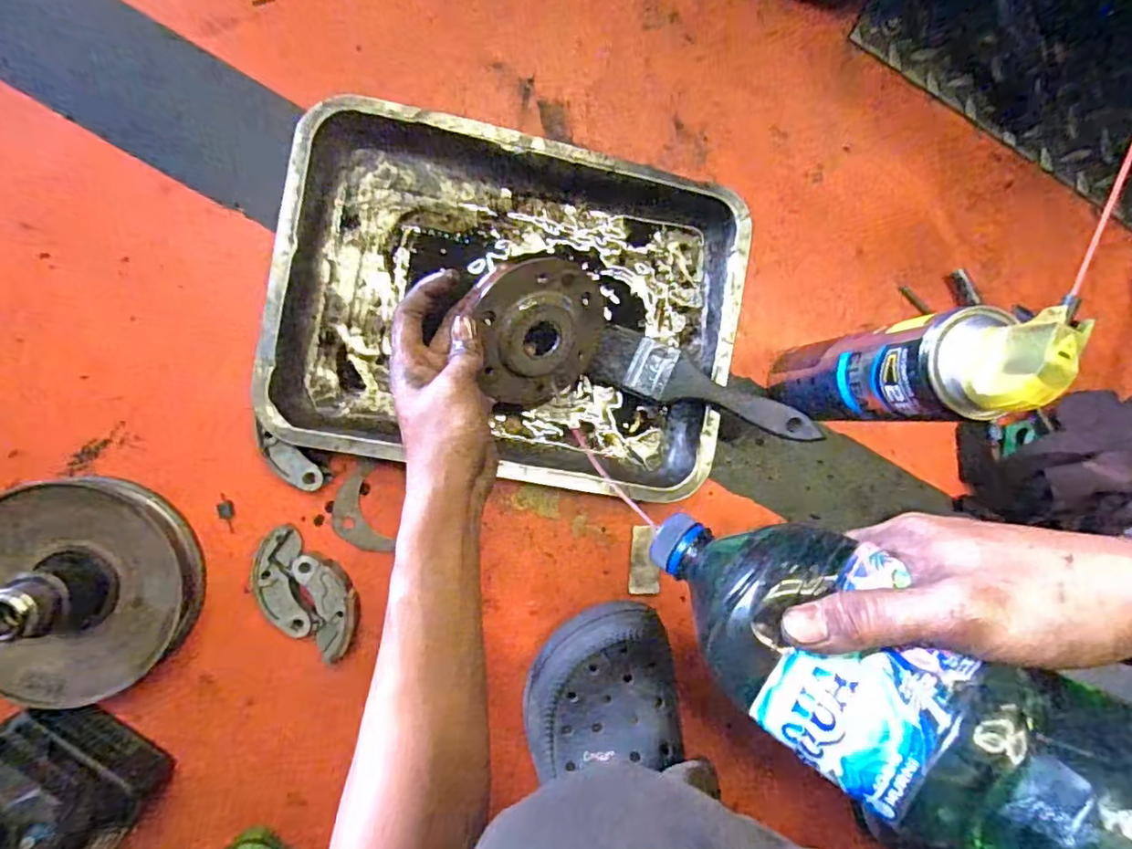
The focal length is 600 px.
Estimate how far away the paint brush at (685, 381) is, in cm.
46.4
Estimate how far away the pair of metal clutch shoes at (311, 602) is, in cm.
46.8
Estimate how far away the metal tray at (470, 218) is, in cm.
46.5
